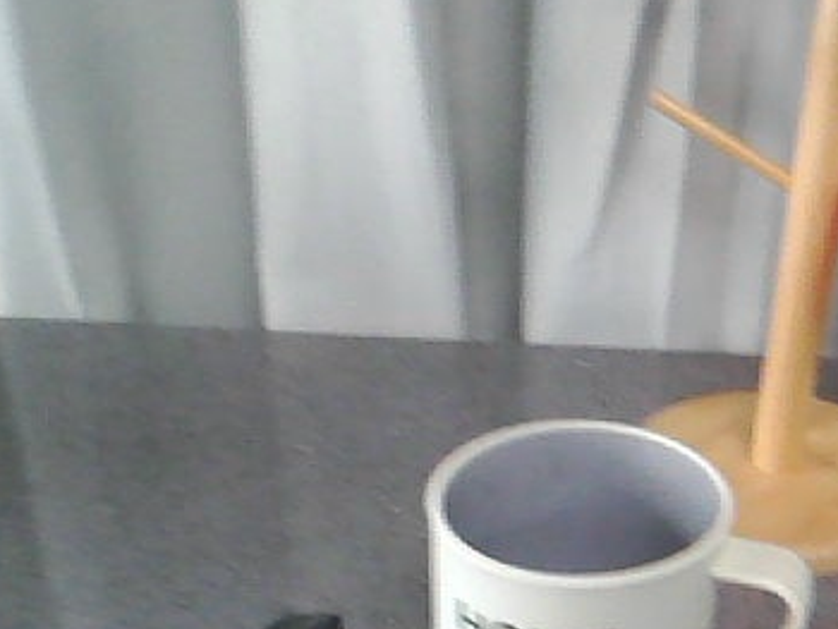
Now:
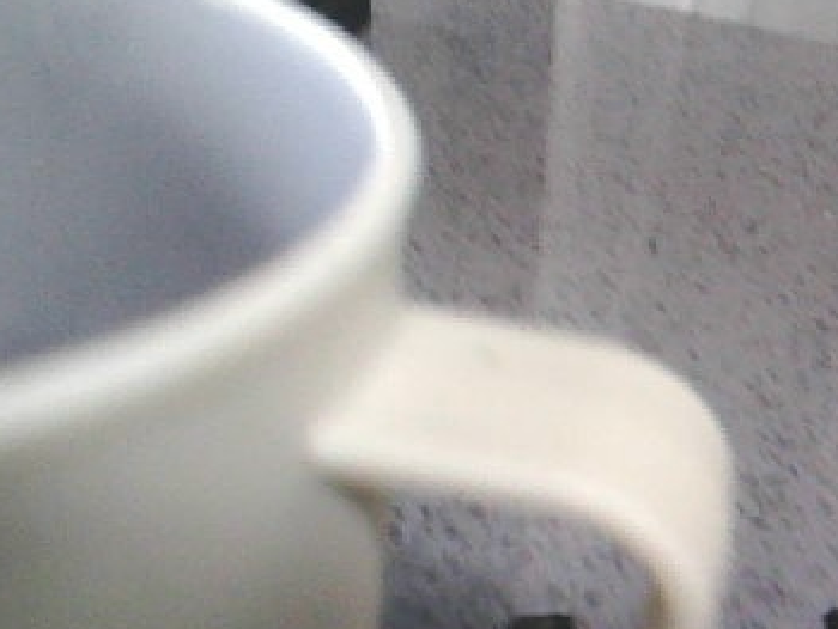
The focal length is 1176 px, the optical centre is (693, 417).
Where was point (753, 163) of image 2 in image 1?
[66, 439]
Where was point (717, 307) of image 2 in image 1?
out of view
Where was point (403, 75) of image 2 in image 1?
out of view
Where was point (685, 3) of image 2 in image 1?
[76, 313]
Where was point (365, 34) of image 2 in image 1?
out of view
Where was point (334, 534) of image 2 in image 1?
moved
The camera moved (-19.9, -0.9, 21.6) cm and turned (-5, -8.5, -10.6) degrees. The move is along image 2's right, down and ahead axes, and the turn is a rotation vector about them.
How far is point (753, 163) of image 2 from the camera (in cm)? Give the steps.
Match in image 1: (66, 439)
Lens distortion: small
With the camera's turn undone = (66, 439) rotated by (5, 8.5, 10.6) degrees = (287, 245)
Disparity in x = 287 - 753 = -466 px
Pixels from centre = 287 - 693 = -406 px
Depth = (focal length * move right - pixels from centre * move ahead) / disparity = (1176 * (-19.9) - (-406) * 21.6) / (-466) = (-23402.4 - (-8769.6)) / (-466) = -14632.8 / (-466) = 31.4 cm
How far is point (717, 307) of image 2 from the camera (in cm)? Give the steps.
Match in image 1: out of view, so can't triangulate
Depth by eye ≈ 25.7 cm
